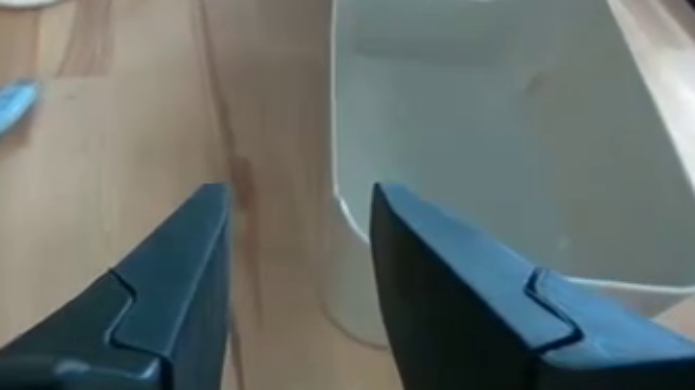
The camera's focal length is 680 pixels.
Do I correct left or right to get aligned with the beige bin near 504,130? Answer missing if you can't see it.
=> right
